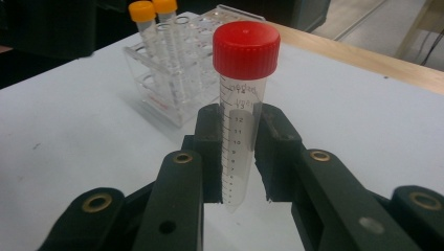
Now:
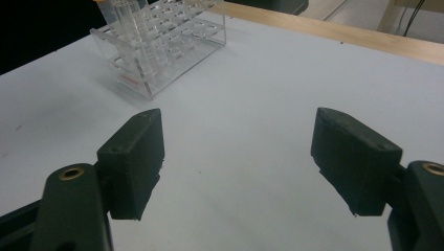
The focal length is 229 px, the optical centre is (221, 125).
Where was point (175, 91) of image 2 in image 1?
hidden
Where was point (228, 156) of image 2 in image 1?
[269, 206]
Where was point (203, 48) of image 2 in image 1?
hidden
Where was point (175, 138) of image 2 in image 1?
hidden
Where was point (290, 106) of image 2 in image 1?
[335, 149]
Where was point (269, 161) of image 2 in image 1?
hidden
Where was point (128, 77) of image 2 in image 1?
[157, 100]
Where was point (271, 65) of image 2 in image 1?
[310, 97]
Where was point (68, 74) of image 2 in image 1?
[90, 87]
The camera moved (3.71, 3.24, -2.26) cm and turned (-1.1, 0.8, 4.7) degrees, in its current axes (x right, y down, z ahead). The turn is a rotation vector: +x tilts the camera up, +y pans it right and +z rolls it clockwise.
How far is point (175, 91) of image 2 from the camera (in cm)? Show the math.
Same point in image 1: hidden, so can't triangulate
Depth ≈ 29.0 cm
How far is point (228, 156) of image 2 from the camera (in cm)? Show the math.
Same point in image 1: (269, 206)
Lens distortion: small
With the camera's turn undone = (269, 206) rotated by (1.1, -0.8, -4.7) degrees = (272, 197)
Shift in x = 272 - 228 = 44 px
Pixels from centre = 272 - 221 = 51 px
Depth = (focal length · move right - pixels from centre · move ahead) / shift = (229 · 3.71 - 51 · (-2.26)) / 44 = (849.59 - (-115.26)) / 44 = 964.85 / 44 = 21.9 cm
